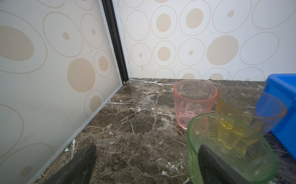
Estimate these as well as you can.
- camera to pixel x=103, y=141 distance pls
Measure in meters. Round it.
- 0.24 m
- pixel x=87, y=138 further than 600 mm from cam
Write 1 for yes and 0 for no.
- 0
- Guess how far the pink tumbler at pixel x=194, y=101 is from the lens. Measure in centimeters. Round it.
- 19 cm
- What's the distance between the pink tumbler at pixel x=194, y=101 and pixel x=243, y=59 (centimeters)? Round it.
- 38 cm
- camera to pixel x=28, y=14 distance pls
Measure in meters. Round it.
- 0.22 m
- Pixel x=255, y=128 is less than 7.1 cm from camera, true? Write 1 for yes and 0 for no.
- 0
